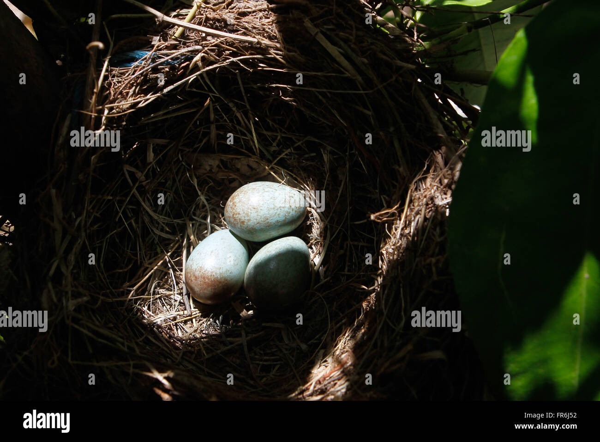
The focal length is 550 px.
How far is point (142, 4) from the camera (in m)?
0.180
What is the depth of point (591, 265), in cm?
12.1
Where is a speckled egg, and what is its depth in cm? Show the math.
Pixel: (264, 210)
Opposite edges: (225, 215), (305, 205)
Size in the image = sqrt((305 - 225)**2 + (215 - 205)**2) = 81 px
Actual size ~ 2.8 cm
Distance from the camera = focal length * actual size / size in the image = 550 * 2.8 / 81 = 19.0 cm
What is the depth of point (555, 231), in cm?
12.2
